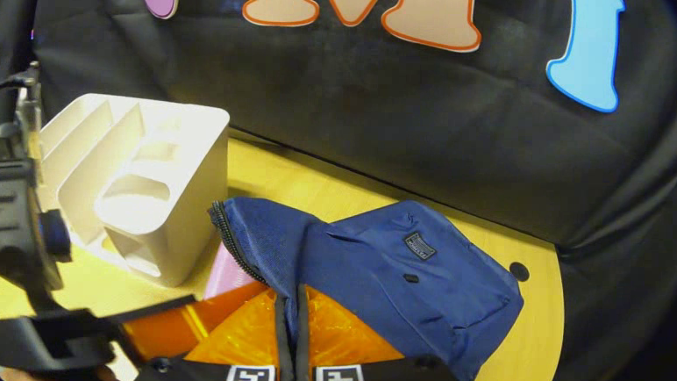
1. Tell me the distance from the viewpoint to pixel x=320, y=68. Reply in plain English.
Maybe 42.3 centimetres.
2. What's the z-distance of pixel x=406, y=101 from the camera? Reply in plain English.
Looks like 42.9 centimetres.
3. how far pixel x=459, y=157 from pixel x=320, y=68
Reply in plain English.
approx 30.2 centimetres
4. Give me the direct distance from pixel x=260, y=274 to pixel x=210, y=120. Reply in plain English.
It's about 32.0 centimetres.
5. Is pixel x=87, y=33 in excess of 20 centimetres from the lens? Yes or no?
yes
